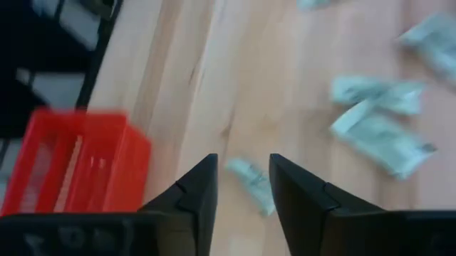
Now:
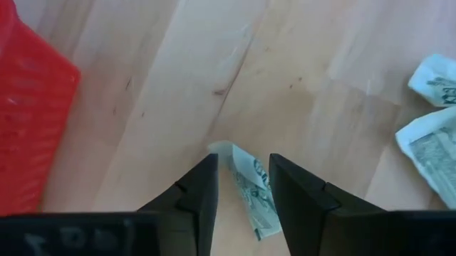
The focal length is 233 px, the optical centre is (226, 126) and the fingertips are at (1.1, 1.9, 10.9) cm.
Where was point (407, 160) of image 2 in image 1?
[348, 145]
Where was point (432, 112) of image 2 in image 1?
[353, 107]
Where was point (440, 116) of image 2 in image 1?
[360, 109]
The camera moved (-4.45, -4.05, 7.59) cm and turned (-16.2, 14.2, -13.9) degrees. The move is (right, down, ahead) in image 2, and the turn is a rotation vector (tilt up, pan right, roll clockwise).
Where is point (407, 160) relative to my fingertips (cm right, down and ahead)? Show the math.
Match in image 1: (348, 145)
Lens distortion: small
Corrected for the turn = (348, 145) rotated by (16.2, -14.2, 13.9) degrees = (282, 100)
Parallax in x = 282 - 407 = -125 px
Pixels from centre = 282 - 226 = 56 px
Depth = (focal length * move right - pixels from centre * move ahead) / parallax = (233 * (-4.45) - 56 * 7.59) / (-125) = (-1036.85 - 425.04) / (-125) = -1461.89 / (-125) = 11.7 cm
Right of the camera = (x - centre x) * depth / focal length = (407 - 226) * 11.7 / 233 = 9.1 cm
Down from the camera = (y - centre y) * depth / focal length = (160 - 126) * 11.7 / 233 = 1.7 cm
Offset = (right, down, depth) - fingertips = (9.1, 1.7, 11.7) - (1.1, 1.9, 10.9) = (8.0, -0.2, 0.8) cm
Is that point where the fingertips would close? no
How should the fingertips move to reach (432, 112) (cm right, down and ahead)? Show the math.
Match in image 1: (353, 107)
Lens distortion: small
Corrected for the turn = (353, 107) rotated by (16.2, -14.2, 13.9) degrees = (298, 67)
Parallax in x = 298 - 432 = -134 px
Pixels from centre = 298 - 226 = 72 px
Depth = (focal length * move right - pixels from centre * move ahead) / parallax = (233 * (-4.45) - 72 * 7.59) / (-134) = (-1036.85 - 546.48) / (-134) = -1583.33 / (-134) = 11.8 cm
Right of the camera ≈ 10.6 cm
Down from the camera ≈ -0.7 cm
Offset = (right, down, depth) - fingertips = (10.6, -0.7, 11.8) - (1.1, 1.9, 10.9) = (9.5, -2.6, 0.9) cm
Is that point where the fingertips would close? no
